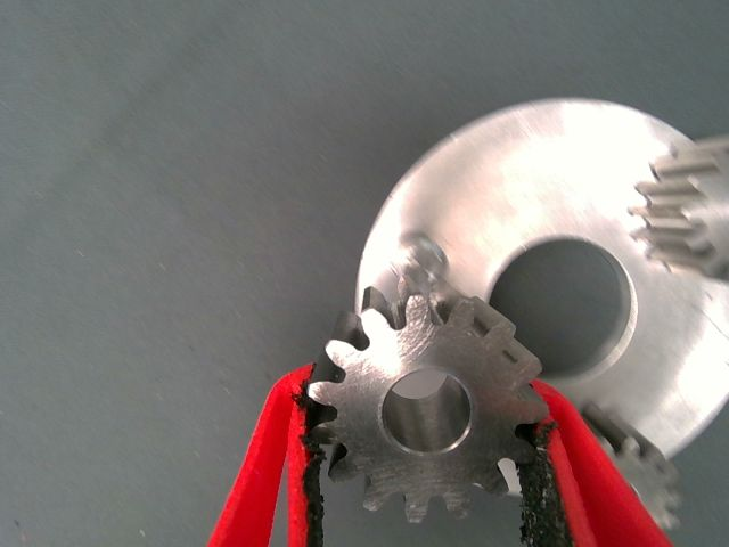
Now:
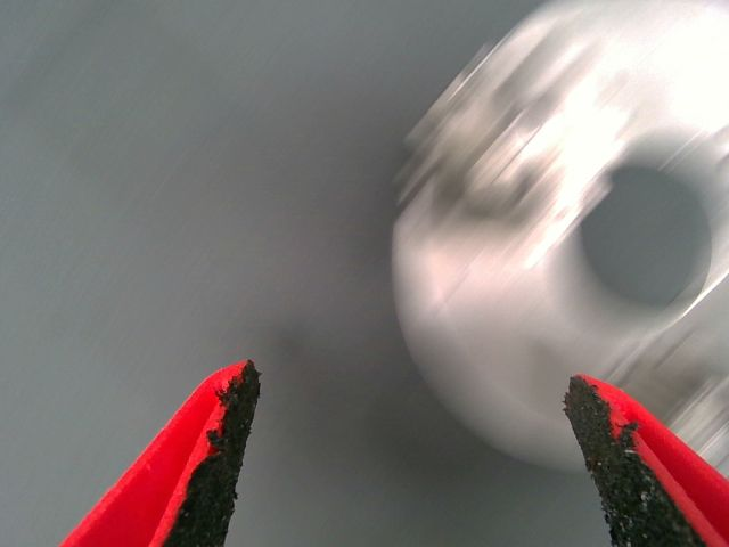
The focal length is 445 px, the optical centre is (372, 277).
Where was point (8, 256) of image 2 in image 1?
[23, 357]
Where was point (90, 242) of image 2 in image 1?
[87, 344]
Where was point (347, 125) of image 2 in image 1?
[288, 247]
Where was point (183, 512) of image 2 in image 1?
on the gripper
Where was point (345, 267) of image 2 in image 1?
[292, 359]
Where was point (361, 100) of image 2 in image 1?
[298, 227]
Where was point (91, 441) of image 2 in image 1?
[91, 503]
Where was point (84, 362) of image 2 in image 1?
[85, 439]
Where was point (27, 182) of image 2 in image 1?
[37, 300]
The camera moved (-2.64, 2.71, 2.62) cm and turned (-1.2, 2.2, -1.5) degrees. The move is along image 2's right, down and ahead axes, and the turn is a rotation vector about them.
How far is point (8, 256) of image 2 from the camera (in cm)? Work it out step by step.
Match in image 1: (23, 357)
Lens distortion: small
Corrected for the turn = (23, 357) rotated by (1.2, -2.2, 1.5) degrees = (-6, 340)
Shift in y = 340 - 256 = 84 px
Pixels from centre = 340 - 277 = 63 px
Depth = (focal length · move down - pixels from centre · move ahead) / shift = (445 · 2.71 - 63 · 2.62) / 84 = (1205.95 - 165.06) / 84 = 1040.89 / 84 = 12.4 cm
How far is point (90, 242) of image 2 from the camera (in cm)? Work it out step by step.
Match in image 1: (87, 344)
Lens distortion: small
Corrected for the turn = (87, 344) rotated by (1.2, -2.2, 1.5) degrees = (62, 328)
Shift in y = 328 - 242 = 86 px
Pixels from centre = 328 - 277 = 51 px
Depth = (focal length · move down - pixels from centre · move ahead) / shift = (445 · 2.71 - 51 · 2.62) / 86 = (1205.95 - 133.62) / 86 = 1072.33 / 86 = 12.5 cm
